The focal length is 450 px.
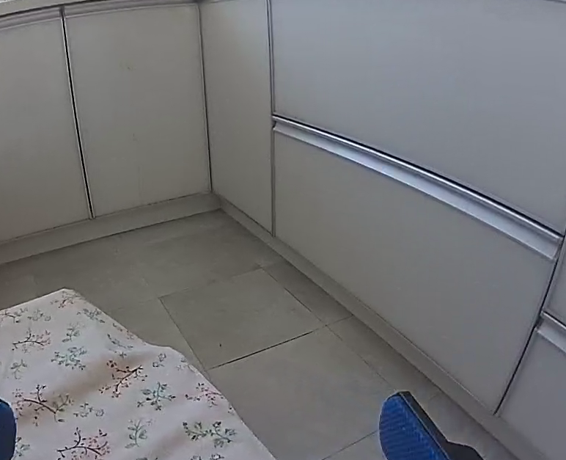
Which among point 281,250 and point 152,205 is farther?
point 152,205

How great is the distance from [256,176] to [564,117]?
0.86 m

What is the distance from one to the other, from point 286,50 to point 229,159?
1.538 feet

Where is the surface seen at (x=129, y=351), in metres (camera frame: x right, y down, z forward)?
(-0.187, 0.149, 0.519)

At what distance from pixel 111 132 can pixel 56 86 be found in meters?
0.22

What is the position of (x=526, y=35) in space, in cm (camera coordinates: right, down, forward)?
(32.4, -25.2, 48.5)

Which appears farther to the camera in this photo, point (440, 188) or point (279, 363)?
point (279, 363)

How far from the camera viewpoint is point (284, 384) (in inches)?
33.28

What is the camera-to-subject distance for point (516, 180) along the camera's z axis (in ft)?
1.86

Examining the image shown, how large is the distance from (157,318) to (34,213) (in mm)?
544

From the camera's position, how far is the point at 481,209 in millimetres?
633

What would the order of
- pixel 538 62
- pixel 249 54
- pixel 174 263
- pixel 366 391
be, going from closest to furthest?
pixel 538 62
pixel 366 391
pixel 249 54
pixel 174 263

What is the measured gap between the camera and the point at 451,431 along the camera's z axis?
73.8 centimetres

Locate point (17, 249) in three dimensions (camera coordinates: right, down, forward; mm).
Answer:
(-802, 45, 1209)

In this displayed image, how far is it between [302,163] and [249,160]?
10.04 inches

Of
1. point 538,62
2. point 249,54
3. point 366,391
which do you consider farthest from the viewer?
point 249,54

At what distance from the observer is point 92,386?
1.526 feet

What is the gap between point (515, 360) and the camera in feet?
2.02

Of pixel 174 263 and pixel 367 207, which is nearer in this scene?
pixel 367 207

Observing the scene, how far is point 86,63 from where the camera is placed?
1.12m

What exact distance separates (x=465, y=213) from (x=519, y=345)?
0.22 meters

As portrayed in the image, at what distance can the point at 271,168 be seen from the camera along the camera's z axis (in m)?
1.14

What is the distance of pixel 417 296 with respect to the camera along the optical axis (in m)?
0.80
